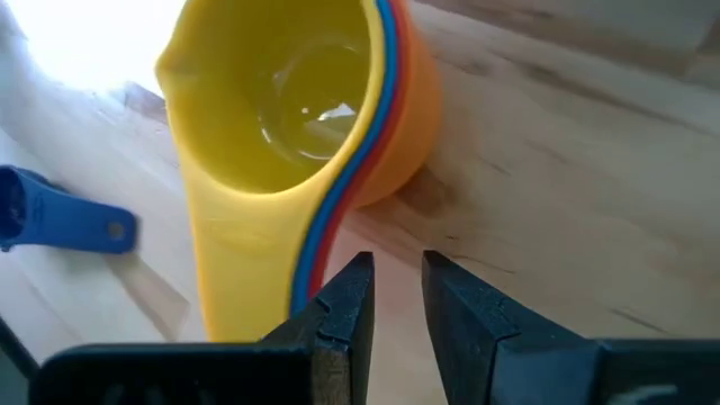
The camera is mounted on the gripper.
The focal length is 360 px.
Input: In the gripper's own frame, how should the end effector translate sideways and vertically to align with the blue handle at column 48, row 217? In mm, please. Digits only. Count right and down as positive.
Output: [-211, 32]
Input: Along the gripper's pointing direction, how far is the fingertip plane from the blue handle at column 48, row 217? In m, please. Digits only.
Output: 0.112
